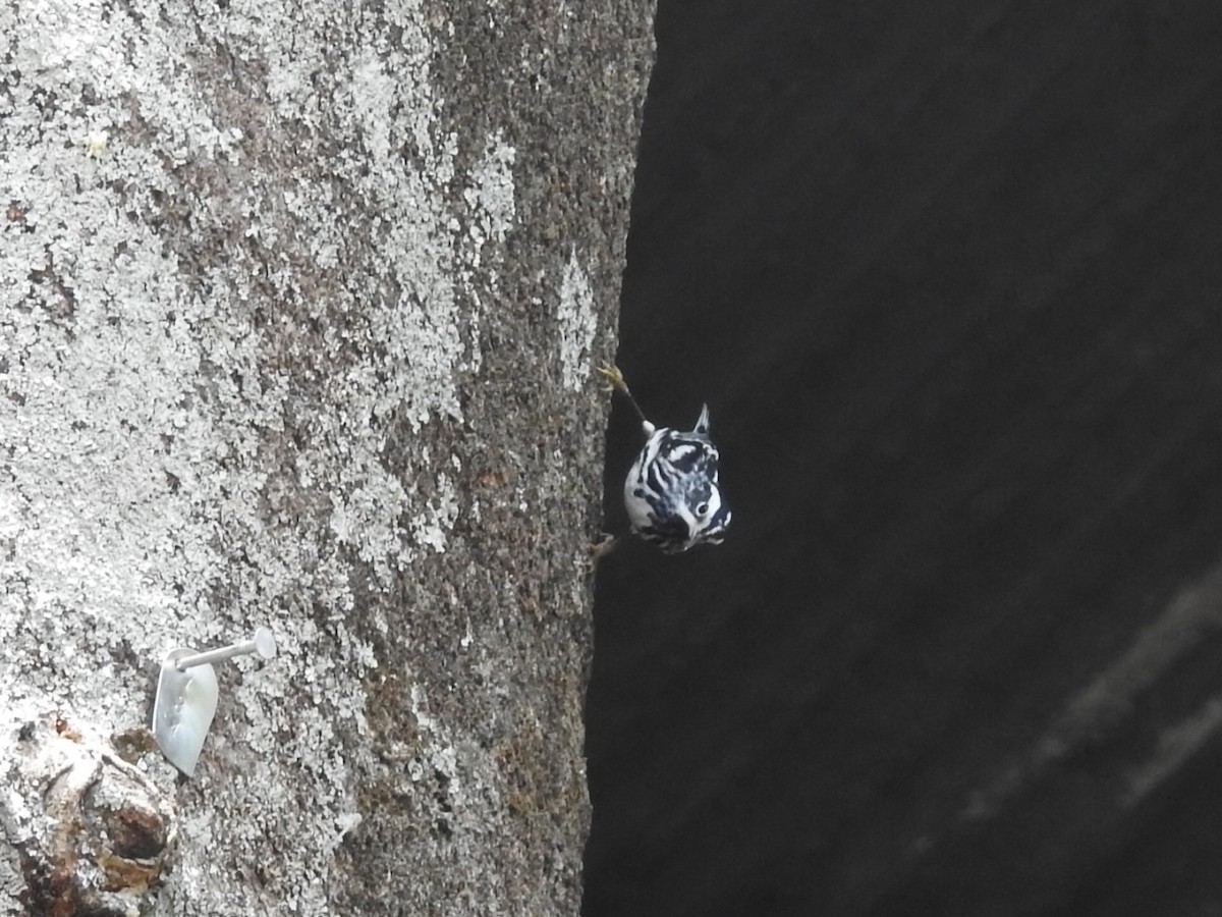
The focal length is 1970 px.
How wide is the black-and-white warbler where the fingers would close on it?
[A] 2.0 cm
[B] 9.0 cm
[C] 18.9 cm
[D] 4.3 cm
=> D
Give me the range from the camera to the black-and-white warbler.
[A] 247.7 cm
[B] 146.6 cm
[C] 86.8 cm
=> C
